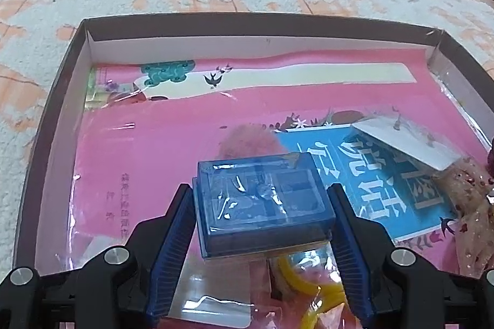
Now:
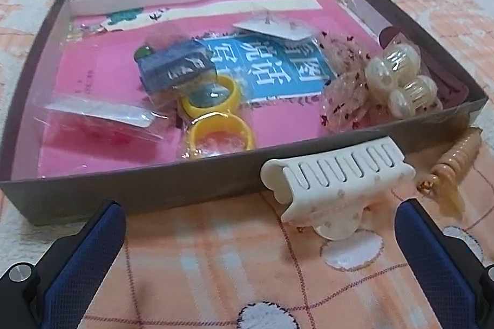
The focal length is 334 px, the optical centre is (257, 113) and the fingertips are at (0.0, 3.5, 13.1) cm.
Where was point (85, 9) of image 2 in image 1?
[111, 54]
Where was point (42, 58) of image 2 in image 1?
[55, 143]
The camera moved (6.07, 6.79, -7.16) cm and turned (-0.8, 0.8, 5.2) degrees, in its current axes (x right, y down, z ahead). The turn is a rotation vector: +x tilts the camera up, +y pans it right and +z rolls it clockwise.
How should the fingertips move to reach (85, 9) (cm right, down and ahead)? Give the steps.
Match in image 1: (111, 54)
Lens distortion: too large to triangulate
Depth by eye ≈ 28.1 cm
Right of the camera ≈ -16.8 cm
Down from the camera ≈ -10.1 cm
From the fingertips = (right, down, depth) - fingertips = (-16.8, -10.1, 28.1) - (0.0, 3.5, 13.1) = (-16.8, -13.6, 15.0) cm
If I closed now, would that point be between the fingertips? no
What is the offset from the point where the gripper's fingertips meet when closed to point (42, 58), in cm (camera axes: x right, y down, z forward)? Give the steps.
Match in image 1: (55, 143)
Lens distortion: too large to triangulate
Depth by eye ≈ 20.2 cm
Right of the camera ≈ -15.5 cm
Down from the camera ≈ -4.0 cm
From the fingertips = (right, down, depth) - fingertips = (-15.5, -4.0, 20.2) - (0.0, 3.5, 13.1) = (-15.5, -7.5, 7.1) cm
If I closed now, would that point be between the fingertips? no
